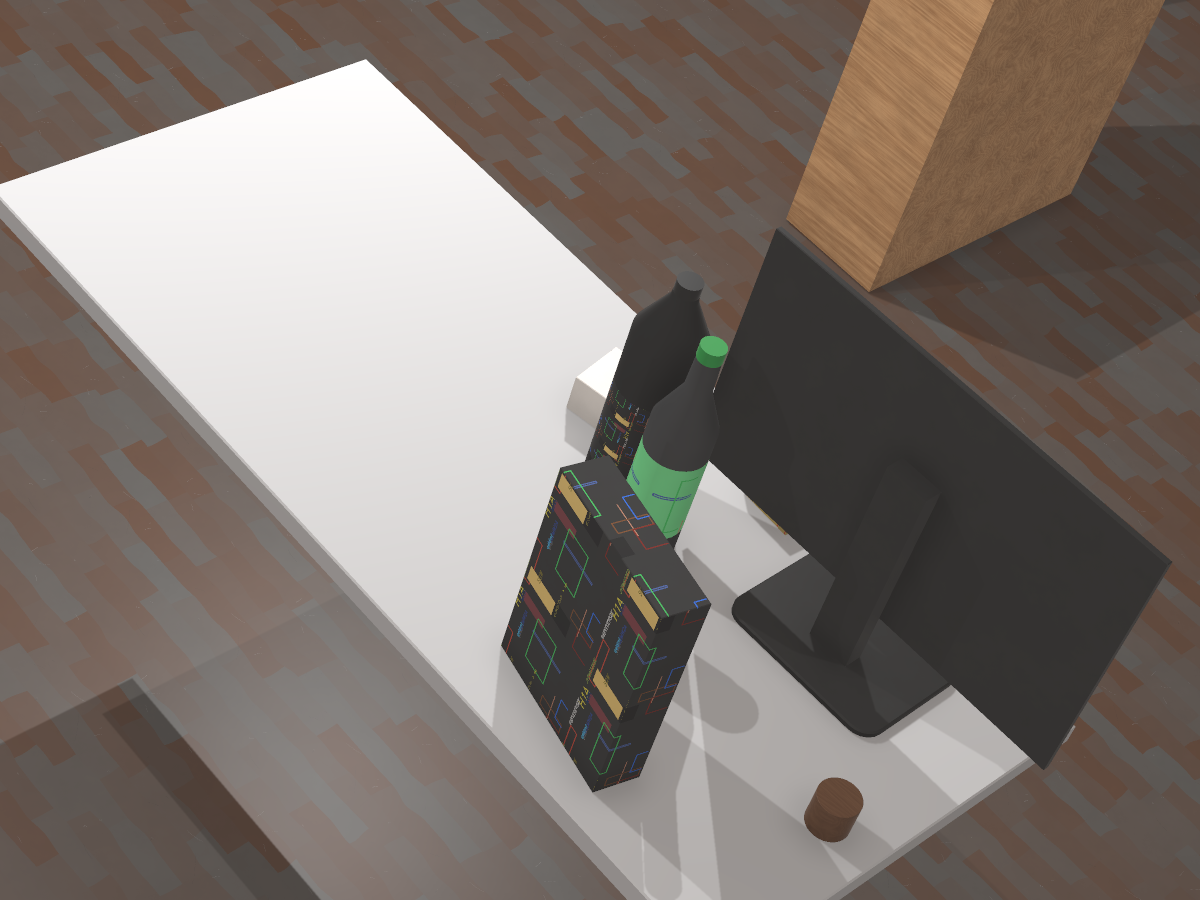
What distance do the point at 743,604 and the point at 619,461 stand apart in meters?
0.208

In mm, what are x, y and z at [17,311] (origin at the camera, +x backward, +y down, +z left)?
(-3896, -215, 903)

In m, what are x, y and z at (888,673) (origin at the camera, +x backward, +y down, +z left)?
(-2.736, 0.243, -0.314)

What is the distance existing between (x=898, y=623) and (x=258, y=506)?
4.417 feet

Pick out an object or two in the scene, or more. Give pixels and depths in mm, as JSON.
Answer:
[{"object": "monitor", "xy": [913, 523], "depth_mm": 2566}, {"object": "box", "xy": [603, 622], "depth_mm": 2444}]

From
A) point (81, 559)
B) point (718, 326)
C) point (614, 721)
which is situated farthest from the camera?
point (718, 326)

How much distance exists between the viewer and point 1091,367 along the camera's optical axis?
4428 mm

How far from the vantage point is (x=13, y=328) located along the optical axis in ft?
12.692

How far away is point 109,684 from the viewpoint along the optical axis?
3.449 m

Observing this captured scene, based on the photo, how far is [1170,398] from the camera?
4421mm

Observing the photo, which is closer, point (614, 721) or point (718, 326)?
point (614, 721)

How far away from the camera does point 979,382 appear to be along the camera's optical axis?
4.327m

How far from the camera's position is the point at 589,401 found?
9.474ft

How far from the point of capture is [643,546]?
2405 millimetres

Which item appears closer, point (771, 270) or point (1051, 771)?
point (771, 270)

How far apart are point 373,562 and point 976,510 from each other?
2.106ft

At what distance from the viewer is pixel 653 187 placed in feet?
14.705

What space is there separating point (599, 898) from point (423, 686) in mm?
409
